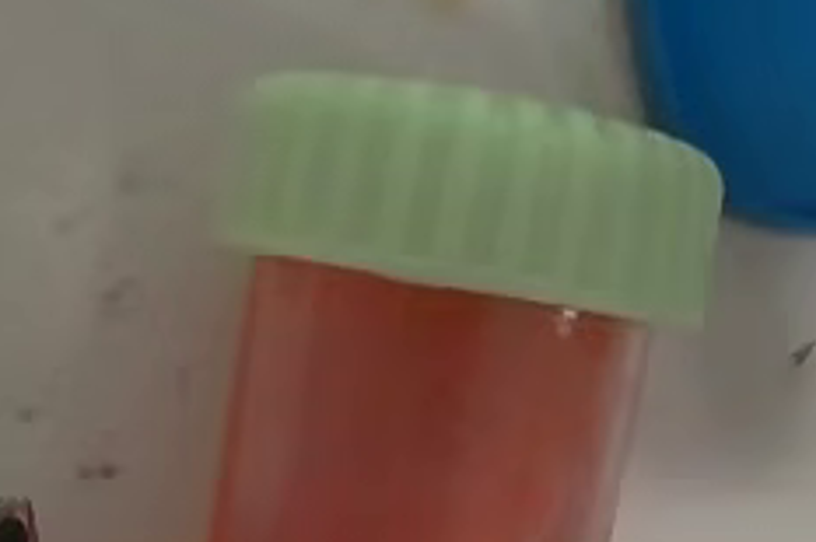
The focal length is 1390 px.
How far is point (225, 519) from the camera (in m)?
0.10
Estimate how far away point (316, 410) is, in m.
0.10
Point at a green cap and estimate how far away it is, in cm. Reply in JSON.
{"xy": [443, 187], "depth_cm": 9.1}
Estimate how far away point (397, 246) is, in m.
0.09
